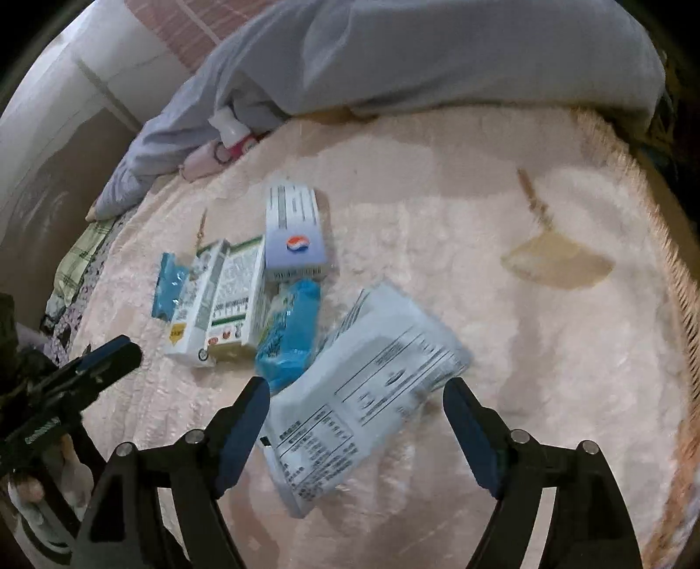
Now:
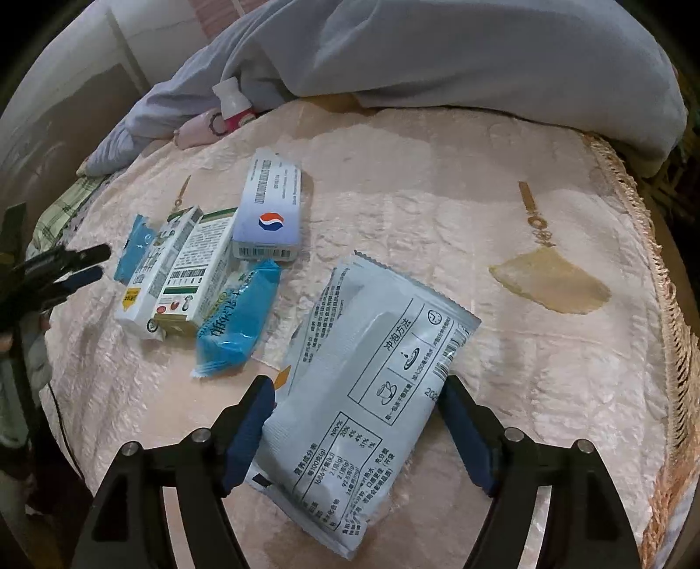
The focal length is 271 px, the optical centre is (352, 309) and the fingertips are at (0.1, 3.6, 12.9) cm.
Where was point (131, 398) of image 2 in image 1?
[189, 423]
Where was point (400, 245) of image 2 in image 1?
[419, 249]
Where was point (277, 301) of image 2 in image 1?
[320, 316]
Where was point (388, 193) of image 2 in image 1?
[400, 200]
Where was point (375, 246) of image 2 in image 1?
[397, 254]
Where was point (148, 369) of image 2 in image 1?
[204, 394]
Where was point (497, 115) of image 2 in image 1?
[486, 107]
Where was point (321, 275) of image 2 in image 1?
[354, 287]
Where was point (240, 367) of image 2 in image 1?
[296, 380]
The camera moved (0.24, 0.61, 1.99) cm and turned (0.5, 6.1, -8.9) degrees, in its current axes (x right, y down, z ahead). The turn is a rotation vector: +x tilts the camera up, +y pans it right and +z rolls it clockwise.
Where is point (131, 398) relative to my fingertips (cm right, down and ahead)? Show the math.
Same point in image 1: (189, 423)
Lens distortion: too large to triangulate
Depth by eye ≈ 15.7 cm
Right of the camera ≈ -18.1 cm
Down from the camera ≈ 7.3 cm
Offset = (right, down, depth) − fingertips = (-18.1, 7.3, 15.7) − (0.1, 3.6, 12.9) = (-18.2, 3.7, 2.8) cm
Between the fingers? no
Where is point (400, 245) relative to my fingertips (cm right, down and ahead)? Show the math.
Same point in image 1: (419, 249)
Lens distortion: small
Corrected for the turn = (419, 249) rotated by (-0.5, -6.1, 8.9) degrees = (397, 261)
Disparity in y = 261 − 245 = 16 px
Pixels from centre = 261 − 309 = -48 px
Depth = (focal length × move down − pixels from centre × move ahead) / disparity = (271 × 0.61 − (-48) × 1.99) / 16 = (165.31 − (-95.52)) / 16 = 260.83 / 16 = 16.3 cm
Right of the camera ≈ 3.0 cm
Down from the camera ≈ -4.0 cm
Offset = (right, down, depth) − fingertips = (3.0, -4.0, 16.3) − (0.1, 3.6, 12.9) = (2.9, -7.6, 3.4) cm
Between the fingers? no
